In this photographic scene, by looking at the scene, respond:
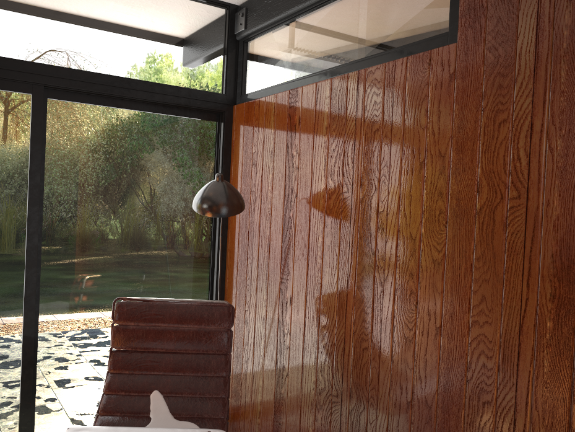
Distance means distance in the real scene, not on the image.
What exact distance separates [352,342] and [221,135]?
1579 millimetres

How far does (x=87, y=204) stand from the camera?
9.73 feet

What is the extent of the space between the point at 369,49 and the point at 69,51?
157cm

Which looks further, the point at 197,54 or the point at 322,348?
the point at 197,54

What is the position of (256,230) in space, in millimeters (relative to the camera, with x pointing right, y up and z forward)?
(-174, -80, 3074)

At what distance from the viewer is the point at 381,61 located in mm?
2292

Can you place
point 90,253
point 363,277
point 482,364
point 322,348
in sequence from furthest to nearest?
1. point 90,253
2. point 322,348
3. point 363,277
4. point 482,364

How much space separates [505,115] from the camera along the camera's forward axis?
1.77 m

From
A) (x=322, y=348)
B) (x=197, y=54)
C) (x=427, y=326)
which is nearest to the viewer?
(x=427, y=326)

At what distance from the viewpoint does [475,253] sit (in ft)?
6.06

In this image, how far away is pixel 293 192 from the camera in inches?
109

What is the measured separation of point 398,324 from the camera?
2.13m

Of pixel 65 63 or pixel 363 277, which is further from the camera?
pixel 65 63

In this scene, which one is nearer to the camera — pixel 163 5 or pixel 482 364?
pixel 482 364

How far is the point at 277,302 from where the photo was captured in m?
2.87

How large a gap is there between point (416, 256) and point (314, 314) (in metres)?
0.71

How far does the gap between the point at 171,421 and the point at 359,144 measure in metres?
1.45

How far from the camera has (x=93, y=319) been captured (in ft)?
9.86

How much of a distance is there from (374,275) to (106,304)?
1598mm

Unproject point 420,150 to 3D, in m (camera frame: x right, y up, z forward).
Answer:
(0.50, 0.25, 2.07)

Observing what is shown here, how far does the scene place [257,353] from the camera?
3.02 metres

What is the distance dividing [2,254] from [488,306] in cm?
227

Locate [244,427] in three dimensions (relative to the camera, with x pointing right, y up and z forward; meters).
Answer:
(-0.25, -1.21, 3.12)
